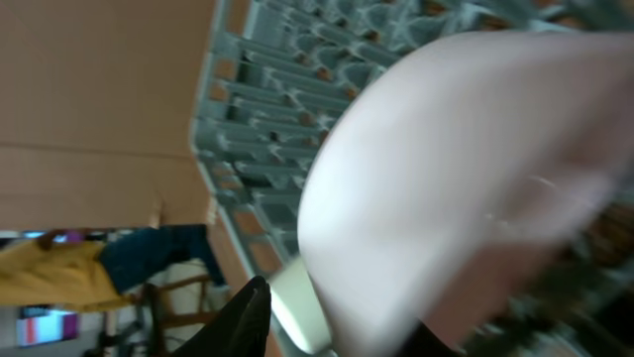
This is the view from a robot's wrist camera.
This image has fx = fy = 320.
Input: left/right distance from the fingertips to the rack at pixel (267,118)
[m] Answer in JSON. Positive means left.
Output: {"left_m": 0.07}
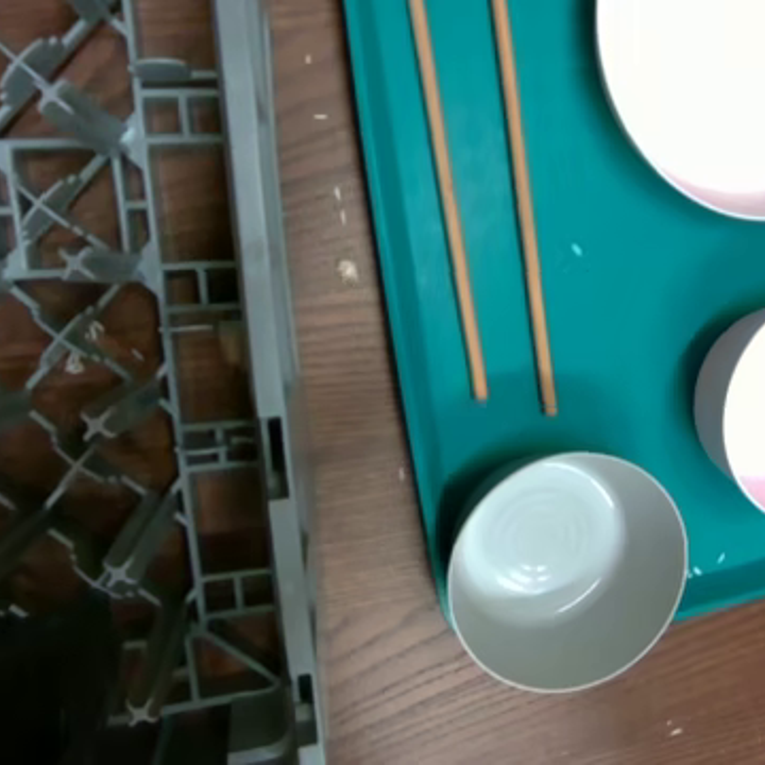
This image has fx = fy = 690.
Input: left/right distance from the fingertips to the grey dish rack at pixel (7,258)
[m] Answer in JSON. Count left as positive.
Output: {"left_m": 0.18}
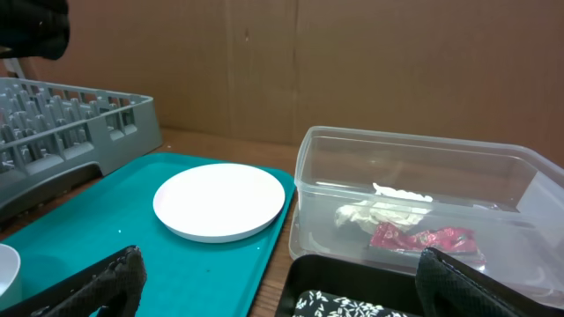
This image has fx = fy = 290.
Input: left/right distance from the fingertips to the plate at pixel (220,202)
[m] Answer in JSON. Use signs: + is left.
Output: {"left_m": 0.09}
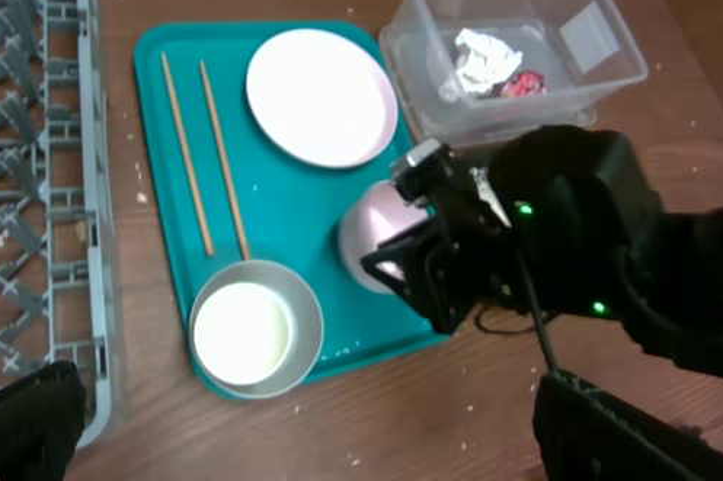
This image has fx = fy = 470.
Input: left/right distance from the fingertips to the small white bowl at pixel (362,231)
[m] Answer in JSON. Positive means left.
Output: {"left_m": -0.05}
